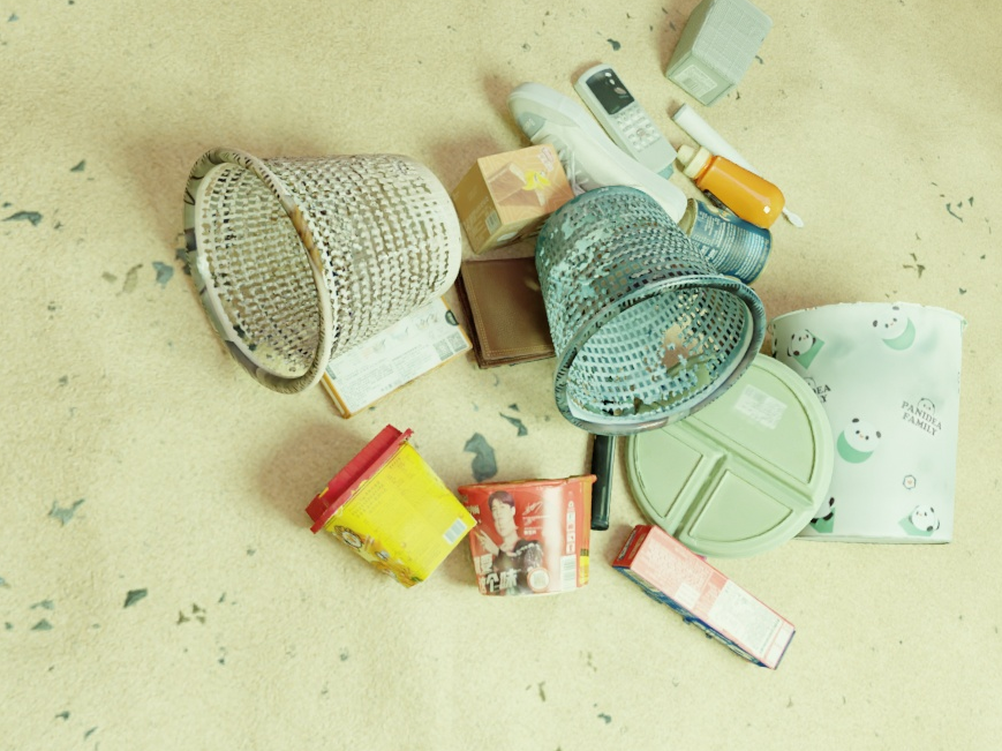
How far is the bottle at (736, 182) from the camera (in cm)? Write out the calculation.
Edge pixels: (676, 156), (781, 215)
Actual size parallel to the image plane ~ 15.0 cm
Size in pixels = sqrt((781 - 676)**2 + (215 - 156)**2) = 120 px
Focal length ~ 1060 px
Distance from the camera = focal length * actual size / size in pixels = 1060 * 15.0 / 120 = 132.5 cm
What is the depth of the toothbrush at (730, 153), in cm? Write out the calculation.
Edge pixels: (676, 109), (803, 227)
Actual size parallel to the image plane ~ 22.1 cm
Size in pixels = sqrt((803 - 676)**2 + (227 - 109)**2) = 173 px
Distance from the camera = focal length * actual size / size in pixels = 1060 * 22.1 / 173 = 135.4 cm
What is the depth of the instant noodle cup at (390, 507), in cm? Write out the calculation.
Edge pixels: (410, 429), (315, 532)
Actual size parallel to the image plane ~ 13.1 cm
Size in pixels = sqrt((410 - 315)**2 + (532 - 429)**2) = 140 px
Distance from the camera = focal length * actual size / size in pixels = 1060 * 13.1 / 140 = 99.2 cm
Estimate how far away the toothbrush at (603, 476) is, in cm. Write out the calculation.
Edge pixels: (604, 435), (597, 530)
Actual size parallel to the image plane ~ 10.5 cm
Size in pixels = sqrt((604 - 597)**2 + (530 - 435)**2) = 95 px
Distance from the camera = focal length * actual size / size in pixels = 1060 * 10.5 / 95 = 117.2 cm
